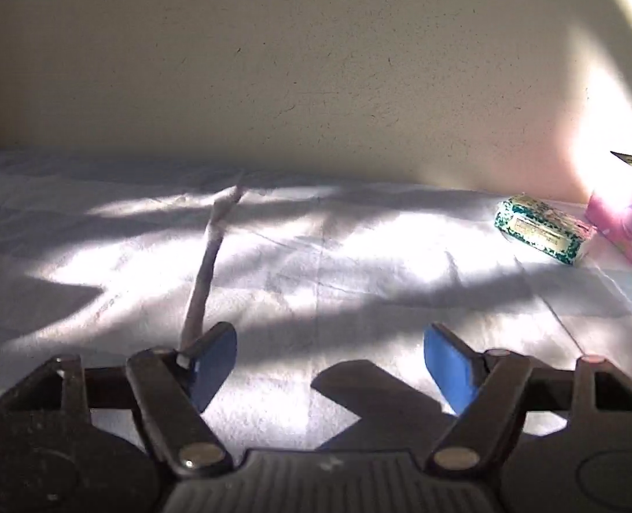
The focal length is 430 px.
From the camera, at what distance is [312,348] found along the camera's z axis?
205 mm

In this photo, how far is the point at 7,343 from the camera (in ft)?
0.586

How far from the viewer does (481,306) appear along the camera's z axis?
0.784 feet

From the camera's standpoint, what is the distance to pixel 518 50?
0.311 metres

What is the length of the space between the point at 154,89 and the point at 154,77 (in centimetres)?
1.1

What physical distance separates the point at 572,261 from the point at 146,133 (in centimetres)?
37.7

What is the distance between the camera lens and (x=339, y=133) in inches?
14.42

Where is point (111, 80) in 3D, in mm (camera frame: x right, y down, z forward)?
(-188, -157, 338)

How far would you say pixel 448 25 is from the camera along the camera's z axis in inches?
11.99

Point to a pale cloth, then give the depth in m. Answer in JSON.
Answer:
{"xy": [108, 252], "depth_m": 0.251}

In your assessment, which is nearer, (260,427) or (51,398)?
(51,398)

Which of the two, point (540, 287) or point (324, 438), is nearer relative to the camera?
point (324, 438)

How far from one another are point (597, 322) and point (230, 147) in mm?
327

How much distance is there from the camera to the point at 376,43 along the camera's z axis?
0.318m

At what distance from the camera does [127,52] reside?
323 millimetres

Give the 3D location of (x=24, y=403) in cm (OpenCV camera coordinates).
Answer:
(-6.1, 3.2, 7.1)

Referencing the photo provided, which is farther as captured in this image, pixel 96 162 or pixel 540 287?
pixel 96 162

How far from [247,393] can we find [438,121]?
284 millimetres
